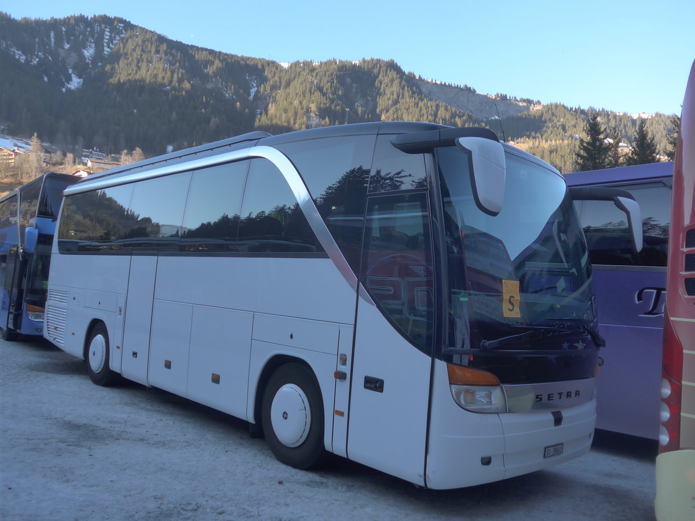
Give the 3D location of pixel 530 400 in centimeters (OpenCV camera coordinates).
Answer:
(137, 104, 440)

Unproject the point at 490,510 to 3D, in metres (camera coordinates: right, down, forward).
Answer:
(1.12, 1.96, 4.61)

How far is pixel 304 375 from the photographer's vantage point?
5266mm

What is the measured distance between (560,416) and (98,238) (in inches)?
309

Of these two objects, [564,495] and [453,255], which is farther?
[564,495]

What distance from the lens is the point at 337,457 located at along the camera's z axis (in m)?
5.46

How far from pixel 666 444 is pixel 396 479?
2.38 meters

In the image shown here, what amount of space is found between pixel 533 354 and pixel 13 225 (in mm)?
14151

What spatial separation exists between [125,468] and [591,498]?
3.99 meters

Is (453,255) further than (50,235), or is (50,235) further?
(50,235)

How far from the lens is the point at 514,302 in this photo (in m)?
4.37

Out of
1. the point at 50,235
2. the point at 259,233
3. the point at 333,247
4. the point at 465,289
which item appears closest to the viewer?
the point at 465,289

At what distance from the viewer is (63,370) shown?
10.6 meters

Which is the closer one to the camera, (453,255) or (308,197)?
(453,255)

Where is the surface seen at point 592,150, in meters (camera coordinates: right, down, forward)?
(21.83, -9.82, 52.41)

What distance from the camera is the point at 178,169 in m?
7.82

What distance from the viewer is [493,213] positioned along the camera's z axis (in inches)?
153

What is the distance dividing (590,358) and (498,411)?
1243 mm

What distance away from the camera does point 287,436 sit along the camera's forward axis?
210 inches

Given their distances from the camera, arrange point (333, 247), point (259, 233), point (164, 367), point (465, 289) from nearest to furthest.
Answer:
point (465, 289) → point (333, 247) → point (259, 233) → point (164, 367)

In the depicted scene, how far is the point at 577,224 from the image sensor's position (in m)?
5.48

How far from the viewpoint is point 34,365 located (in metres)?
10.8

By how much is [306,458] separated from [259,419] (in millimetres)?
880
